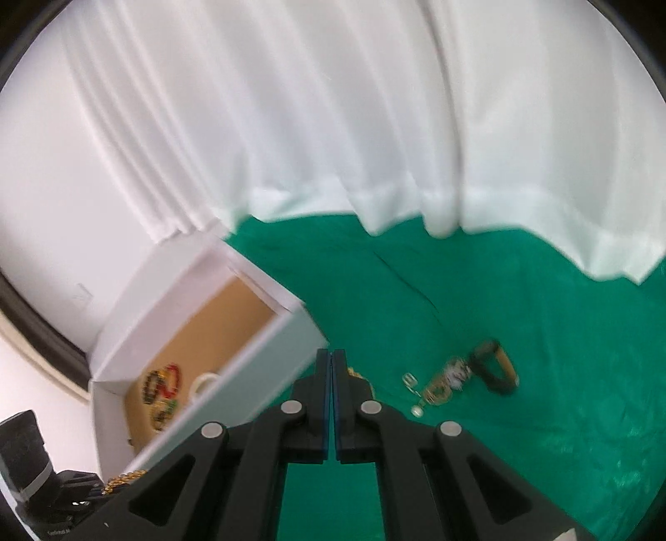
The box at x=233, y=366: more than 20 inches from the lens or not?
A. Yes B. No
B. No

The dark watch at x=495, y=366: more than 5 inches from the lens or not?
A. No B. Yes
B. Yes

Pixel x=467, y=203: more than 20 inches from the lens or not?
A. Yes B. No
B. No

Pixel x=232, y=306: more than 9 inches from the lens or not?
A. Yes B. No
A. Yes

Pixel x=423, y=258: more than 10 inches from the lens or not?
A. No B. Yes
B. Yes

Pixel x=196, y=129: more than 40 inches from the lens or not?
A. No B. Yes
A. No

